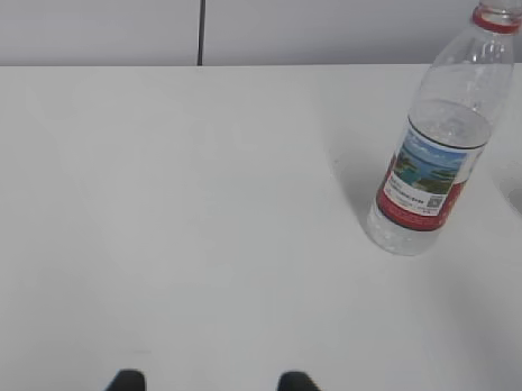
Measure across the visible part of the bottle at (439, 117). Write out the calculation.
True size ≈ 6.0 cm
Opposite edges: (411, 105), (488, 139)
Apparent size = √((488 - 411)² + (139 - 105)²) = 84 px
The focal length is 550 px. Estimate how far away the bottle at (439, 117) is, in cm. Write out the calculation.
Depth = focal length · true size / apparent size = 550 · 6.0 / 84 = 39.3 cm
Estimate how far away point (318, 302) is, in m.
0.45
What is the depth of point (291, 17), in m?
0.70
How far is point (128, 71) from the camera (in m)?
0.69
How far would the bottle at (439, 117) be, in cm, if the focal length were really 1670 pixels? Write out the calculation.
Depth = focal length · true size / apparent size = 1670 · 6.0 / 84 = 119.3 cm
